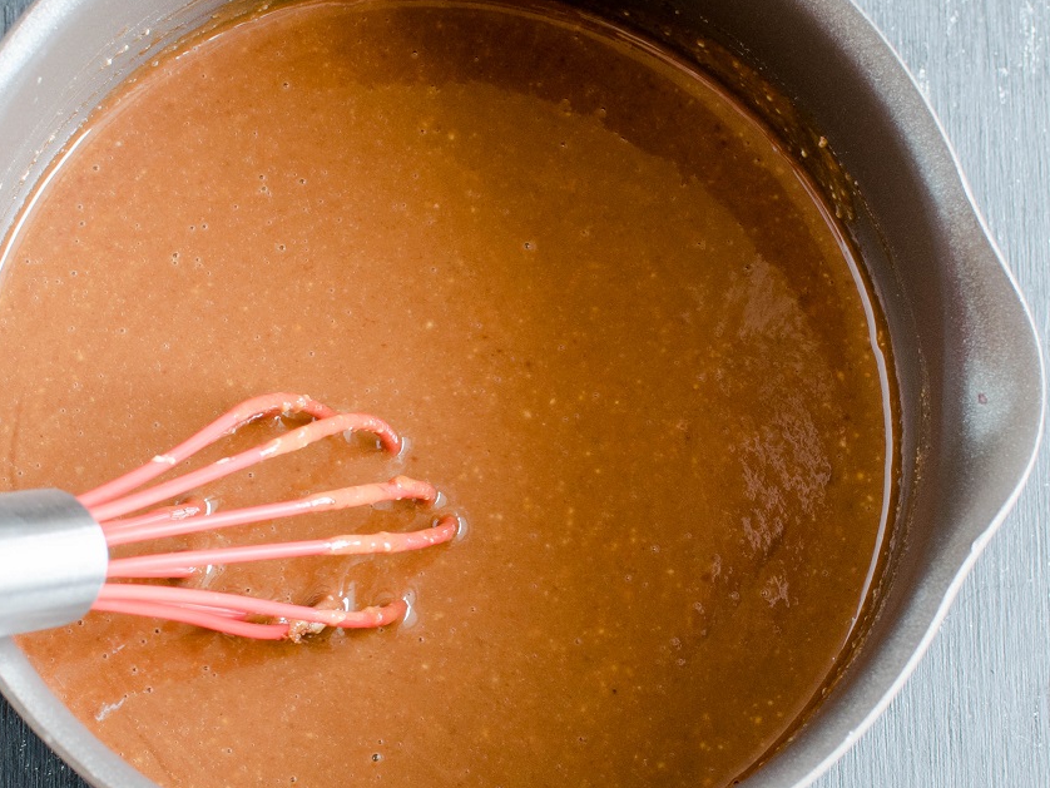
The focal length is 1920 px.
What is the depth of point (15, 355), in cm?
33.9
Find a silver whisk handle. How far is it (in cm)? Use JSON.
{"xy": [16, 551], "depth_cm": 27.1}
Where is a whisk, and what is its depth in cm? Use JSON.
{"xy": [157, 505], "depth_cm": 32.8}
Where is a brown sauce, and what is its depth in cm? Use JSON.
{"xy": [515, 395], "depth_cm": 33.8}
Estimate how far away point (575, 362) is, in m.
0.340
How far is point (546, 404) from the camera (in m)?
0.338
